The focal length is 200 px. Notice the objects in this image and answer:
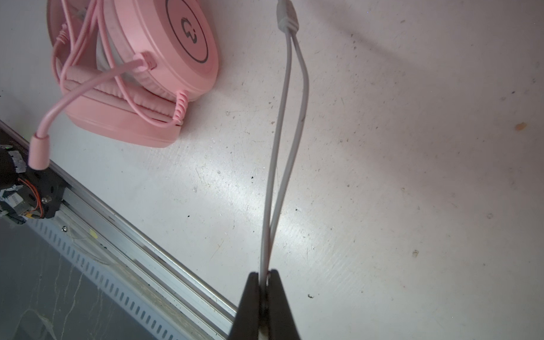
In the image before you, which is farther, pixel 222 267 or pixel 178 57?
pixel 222 267

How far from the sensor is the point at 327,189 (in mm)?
220

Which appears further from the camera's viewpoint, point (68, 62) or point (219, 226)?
point (219, 226)

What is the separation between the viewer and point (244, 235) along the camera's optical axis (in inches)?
9.81

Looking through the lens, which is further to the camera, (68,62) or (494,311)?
(494,311)

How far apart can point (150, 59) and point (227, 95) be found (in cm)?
9.3

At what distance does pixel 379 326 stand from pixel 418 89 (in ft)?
0.784

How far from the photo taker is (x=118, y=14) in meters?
0.135

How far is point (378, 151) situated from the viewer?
0.673 feet

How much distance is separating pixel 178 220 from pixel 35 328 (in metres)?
0.407

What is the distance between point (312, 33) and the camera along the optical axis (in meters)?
0.202

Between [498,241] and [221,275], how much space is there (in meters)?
0.296

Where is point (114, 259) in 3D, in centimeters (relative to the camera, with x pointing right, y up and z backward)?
(-24.2, -12.9, -29.6)

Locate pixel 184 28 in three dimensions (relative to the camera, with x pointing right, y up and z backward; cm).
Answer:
(-7.6, 11.5, -16.8)

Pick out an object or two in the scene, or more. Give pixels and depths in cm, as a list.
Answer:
- pink headphones [163, 53]: 14.5 cm
- aluminium rail [145, 237]: 28.3 cm

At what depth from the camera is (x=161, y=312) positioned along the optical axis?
29.2 cm

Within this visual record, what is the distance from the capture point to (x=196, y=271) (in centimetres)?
27.2

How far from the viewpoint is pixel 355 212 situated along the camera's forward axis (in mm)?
218
